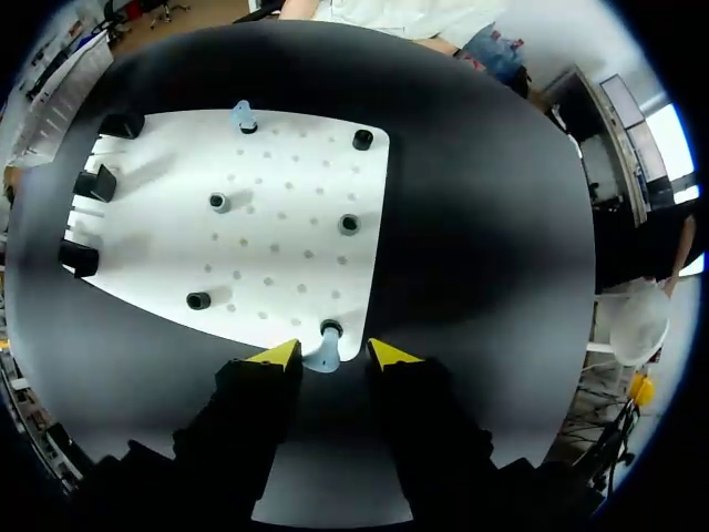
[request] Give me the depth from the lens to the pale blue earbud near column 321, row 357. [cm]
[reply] 9.3 centimeters
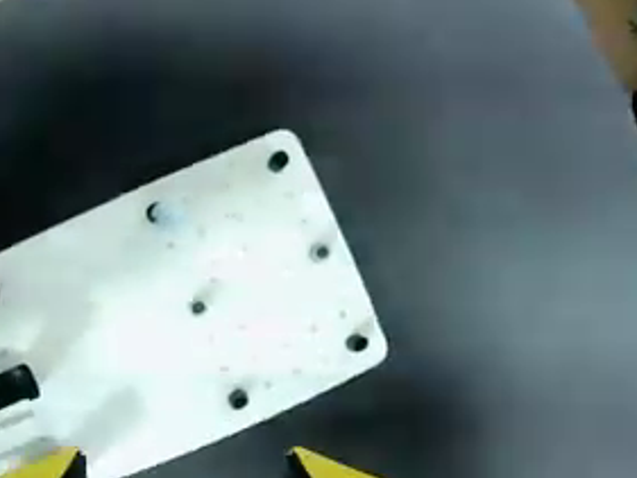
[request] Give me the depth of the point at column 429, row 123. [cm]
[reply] 34.2 centimeters
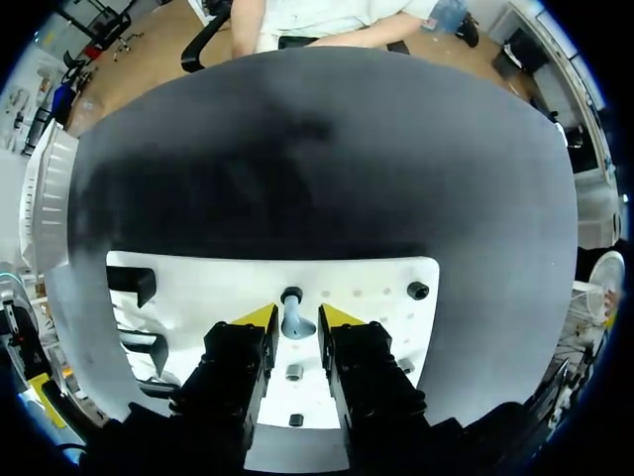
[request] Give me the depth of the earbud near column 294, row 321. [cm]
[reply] 9.0 centimeters
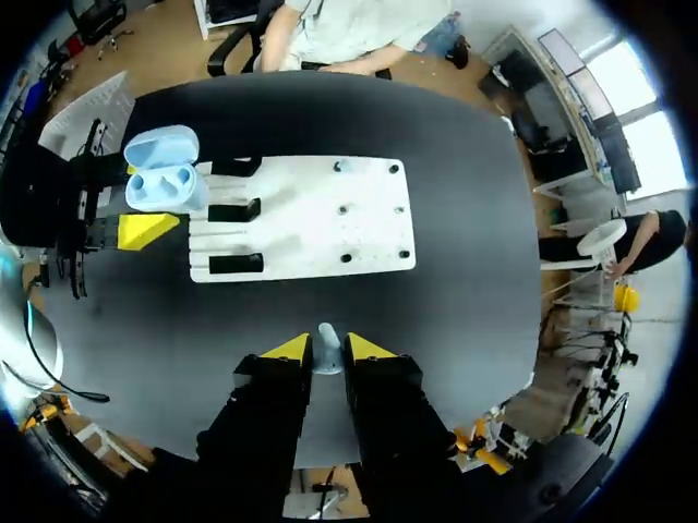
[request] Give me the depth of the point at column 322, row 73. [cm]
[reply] 31.1 centimeters
